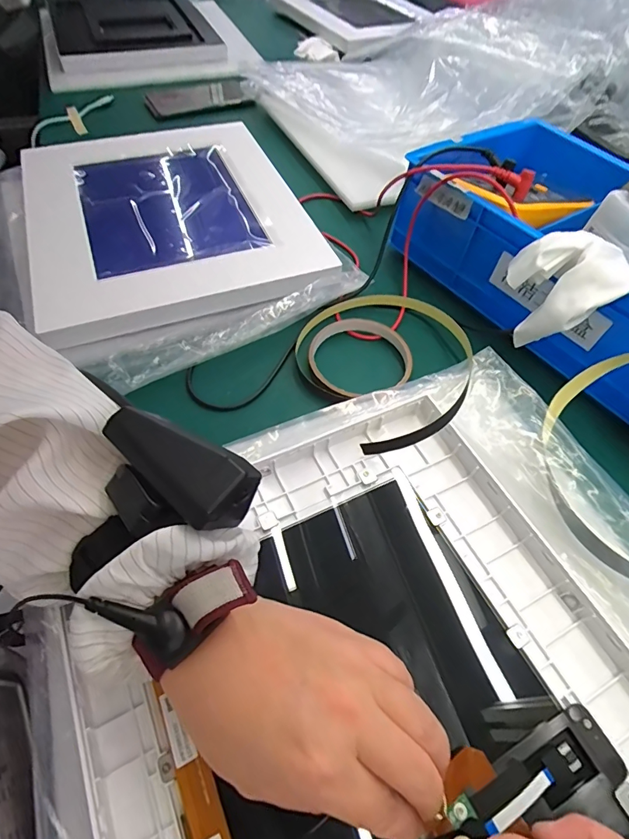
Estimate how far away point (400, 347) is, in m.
0.331
